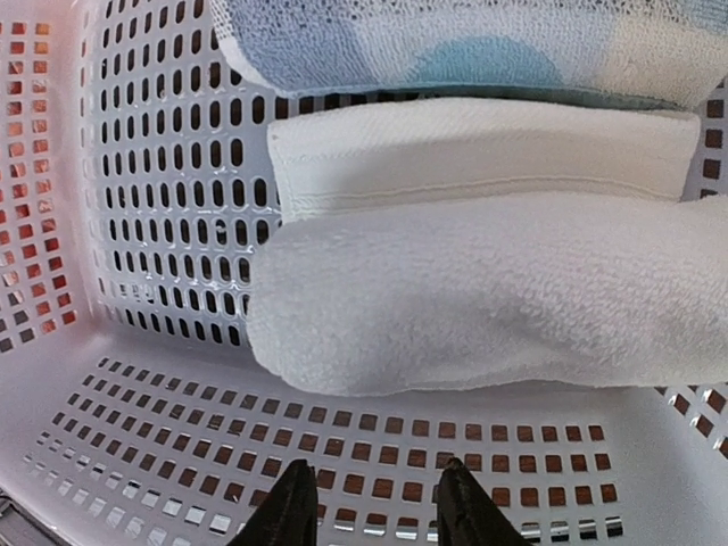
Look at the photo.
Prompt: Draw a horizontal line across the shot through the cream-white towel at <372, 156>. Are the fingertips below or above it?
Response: In the shot, the fingertips are below the cream-white towel at <372, 156>.

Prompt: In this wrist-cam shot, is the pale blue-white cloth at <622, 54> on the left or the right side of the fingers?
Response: Easy: right.

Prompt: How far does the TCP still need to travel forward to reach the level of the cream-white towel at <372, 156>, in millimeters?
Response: Around 52 millimeters forward.

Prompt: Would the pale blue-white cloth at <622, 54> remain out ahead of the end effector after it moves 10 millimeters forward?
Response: Yes.

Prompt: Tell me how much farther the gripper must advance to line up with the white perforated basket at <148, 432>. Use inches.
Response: It's 1.3 inches.

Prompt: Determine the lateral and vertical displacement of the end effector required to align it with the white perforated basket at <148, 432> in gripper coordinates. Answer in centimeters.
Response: You'd move 9.5 centimeters to the left and 2.9 centimeters down.

